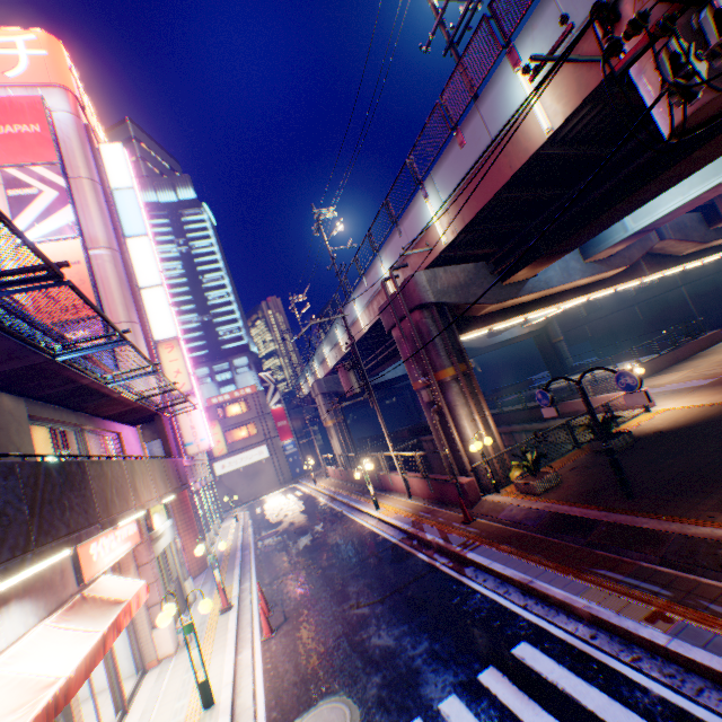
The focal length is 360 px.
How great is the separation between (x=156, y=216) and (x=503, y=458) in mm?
84809

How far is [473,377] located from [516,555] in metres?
7.29

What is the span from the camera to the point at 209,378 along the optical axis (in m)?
70.2

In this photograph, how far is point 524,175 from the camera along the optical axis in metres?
10.9

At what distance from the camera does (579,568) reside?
24.7 feet

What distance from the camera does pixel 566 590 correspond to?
6977 mm

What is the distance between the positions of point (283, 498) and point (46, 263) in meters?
33.2

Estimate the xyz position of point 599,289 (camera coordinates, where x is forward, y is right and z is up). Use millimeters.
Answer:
(20016, 13229, 3972)

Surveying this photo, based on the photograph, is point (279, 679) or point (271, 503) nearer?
point (279, 679)

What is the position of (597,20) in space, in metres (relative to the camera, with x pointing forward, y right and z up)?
(3.89, 2.55, 3.67)

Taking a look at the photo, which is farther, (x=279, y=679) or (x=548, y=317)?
(x=548, y=317)

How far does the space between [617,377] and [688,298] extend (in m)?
46.0

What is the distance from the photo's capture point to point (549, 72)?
14.8 ft

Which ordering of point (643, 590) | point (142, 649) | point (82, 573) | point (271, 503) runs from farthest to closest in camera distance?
point (271, 503) > point (142, 649) > point (82, 573) > point (643, 590)

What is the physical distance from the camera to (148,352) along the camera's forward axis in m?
20.1

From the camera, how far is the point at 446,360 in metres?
15.0

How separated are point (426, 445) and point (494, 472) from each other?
23966 mm

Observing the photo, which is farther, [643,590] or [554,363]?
[554,363]

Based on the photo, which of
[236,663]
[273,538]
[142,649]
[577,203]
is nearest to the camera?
[236,663]

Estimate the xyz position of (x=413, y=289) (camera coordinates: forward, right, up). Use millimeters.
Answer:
(15047, 2186, 2986)

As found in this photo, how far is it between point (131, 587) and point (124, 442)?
6637 mm

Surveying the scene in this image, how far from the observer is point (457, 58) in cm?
1144

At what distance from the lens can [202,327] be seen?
72.2 meters
